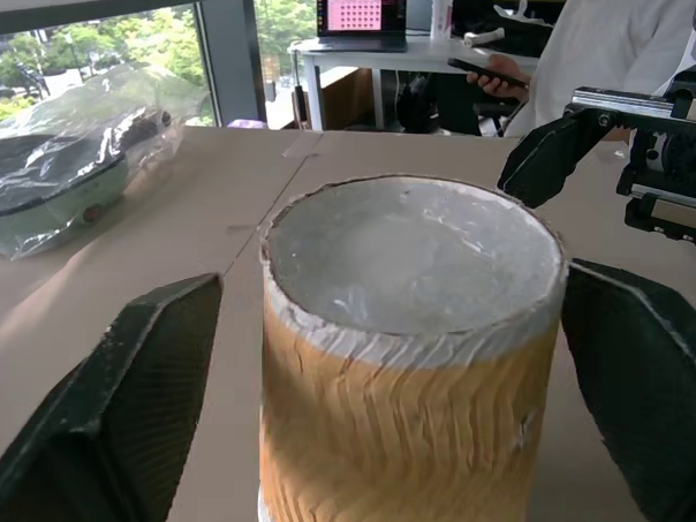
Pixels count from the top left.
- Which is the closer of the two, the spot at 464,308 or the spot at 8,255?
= spot at 464,308
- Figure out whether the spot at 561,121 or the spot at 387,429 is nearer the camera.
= spot at 387,429
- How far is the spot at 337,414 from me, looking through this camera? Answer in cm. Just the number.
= 6.9
